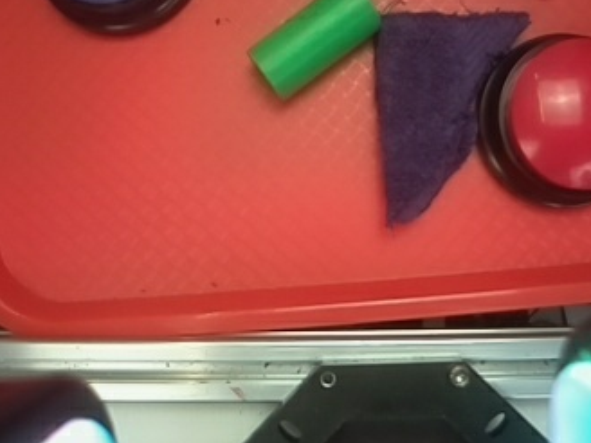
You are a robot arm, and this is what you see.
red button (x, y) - (575,116)
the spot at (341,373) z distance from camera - 11 inches
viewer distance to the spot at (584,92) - 10 inches
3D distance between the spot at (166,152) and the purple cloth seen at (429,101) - 5 inches
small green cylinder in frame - Y
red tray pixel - (155,247)
